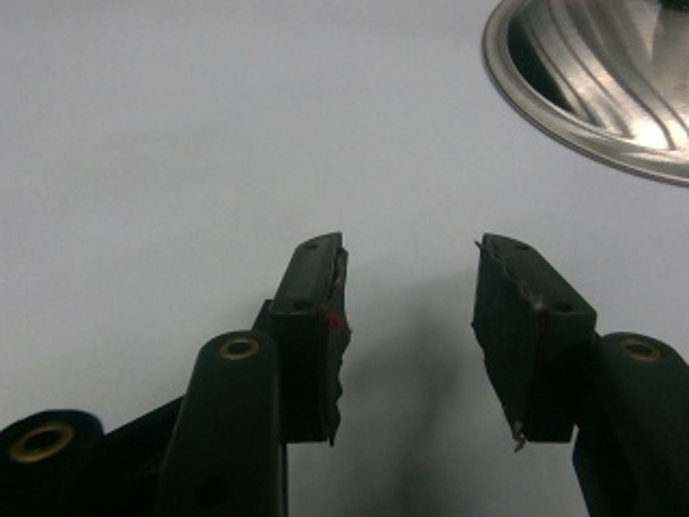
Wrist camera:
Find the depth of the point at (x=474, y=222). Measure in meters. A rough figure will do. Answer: 0.14
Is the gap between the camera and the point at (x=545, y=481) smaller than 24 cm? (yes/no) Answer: Yes.
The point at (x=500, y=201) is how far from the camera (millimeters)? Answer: 142
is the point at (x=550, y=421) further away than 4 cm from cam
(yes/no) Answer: Yes.
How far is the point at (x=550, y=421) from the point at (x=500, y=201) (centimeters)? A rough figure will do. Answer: 9
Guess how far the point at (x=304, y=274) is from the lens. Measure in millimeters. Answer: 81
